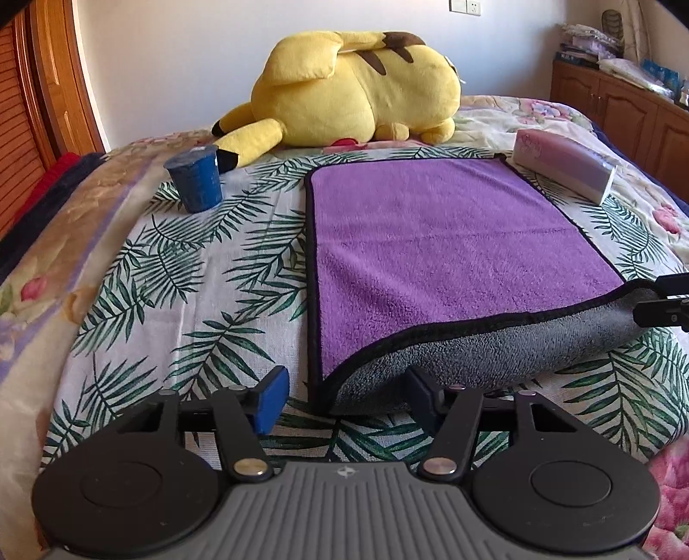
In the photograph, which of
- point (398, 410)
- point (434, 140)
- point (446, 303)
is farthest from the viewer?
point (434, 140)

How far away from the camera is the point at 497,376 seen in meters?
0.15

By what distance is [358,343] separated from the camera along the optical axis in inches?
7.41

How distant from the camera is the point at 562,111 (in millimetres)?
689

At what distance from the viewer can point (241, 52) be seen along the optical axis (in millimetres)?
1058

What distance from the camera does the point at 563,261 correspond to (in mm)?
236

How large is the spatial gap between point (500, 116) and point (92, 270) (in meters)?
0.89

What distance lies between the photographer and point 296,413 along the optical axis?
0.16m

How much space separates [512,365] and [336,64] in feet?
1.67

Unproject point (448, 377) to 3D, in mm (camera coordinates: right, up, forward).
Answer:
(49, -39, 149)

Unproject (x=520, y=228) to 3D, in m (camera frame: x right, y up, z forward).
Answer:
(0.164, 0.067, 0.269)

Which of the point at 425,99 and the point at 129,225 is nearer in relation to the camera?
the point at 129,225

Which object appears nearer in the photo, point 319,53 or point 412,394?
point 412,394

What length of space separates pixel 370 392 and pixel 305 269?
4.88 inches

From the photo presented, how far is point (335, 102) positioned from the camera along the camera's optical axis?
441mm

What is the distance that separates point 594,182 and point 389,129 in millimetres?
343

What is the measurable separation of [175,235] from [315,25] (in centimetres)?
134.2

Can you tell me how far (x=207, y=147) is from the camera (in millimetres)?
319

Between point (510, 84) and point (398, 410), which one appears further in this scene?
point (510, 84)

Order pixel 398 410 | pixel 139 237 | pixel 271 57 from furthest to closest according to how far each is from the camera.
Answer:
1. pixel 271 57
2. pixel 139 237
3. pixel 398 410

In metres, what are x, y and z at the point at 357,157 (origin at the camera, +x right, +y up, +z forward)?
(0.013, 0.191, 0.406)

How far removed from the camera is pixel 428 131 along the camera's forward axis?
20.52 inches

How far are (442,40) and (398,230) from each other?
148.5cm
